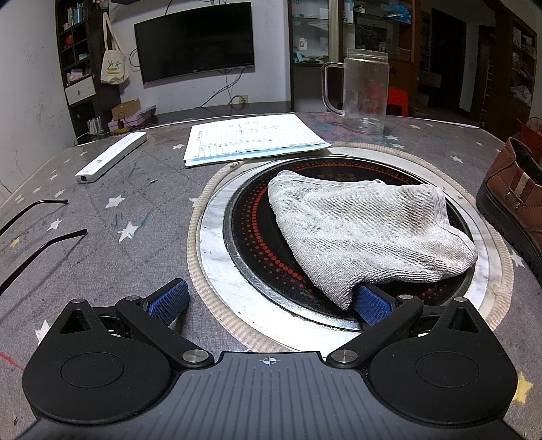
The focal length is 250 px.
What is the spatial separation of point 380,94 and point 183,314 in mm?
397

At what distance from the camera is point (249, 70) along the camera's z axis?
1880mm

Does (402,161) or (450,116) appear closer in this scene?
(402,161)

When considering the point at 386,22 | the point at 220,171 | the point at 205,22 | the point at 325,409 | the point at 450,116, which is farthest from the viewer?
the point at 450,116

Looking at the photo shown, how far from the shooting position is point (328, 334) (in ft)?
0.421

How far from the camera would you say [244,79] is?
1923 millimetres

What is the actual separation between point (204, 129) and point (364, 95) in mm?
263

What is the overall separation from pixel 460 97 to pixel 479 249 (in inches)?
200.17

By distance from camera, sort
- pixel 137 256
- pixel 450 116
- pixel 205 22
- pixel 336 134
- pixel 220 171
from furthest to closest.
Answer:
pixel 450 116
pixel 205 22
pixel 336 134
pixel 220 171
pixel 137 256

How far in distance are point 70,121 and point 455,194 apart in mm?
2569

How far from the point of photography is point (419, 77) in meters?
3.072

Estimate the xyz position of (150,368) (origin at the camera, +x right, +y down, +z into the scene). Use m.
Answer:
(-0.030, 0.037, 0.052)

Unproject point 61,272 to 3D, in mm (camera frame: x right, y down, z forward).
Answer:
(-177, 42, 158)

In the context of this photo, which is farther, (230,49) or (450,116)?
(450,116)

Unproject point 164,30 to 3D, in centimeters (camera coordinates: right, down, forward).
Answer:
(-87.0, -159.5, 151.1)

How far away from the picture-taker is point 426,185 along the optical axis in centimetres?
18.6

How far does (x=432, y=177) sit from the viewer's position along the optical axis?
10.22 inches

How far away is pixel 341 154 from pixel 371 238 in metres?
0.168

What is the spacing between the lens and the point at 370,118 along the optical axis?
1.169 ft

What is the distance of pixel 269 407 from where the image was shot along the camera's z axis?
0.044 metres

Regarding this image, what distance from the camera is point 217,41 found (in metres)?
1.652

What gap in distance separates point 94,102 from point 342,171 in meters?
2.261

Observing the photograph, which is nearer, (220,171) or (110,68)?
(220,171)
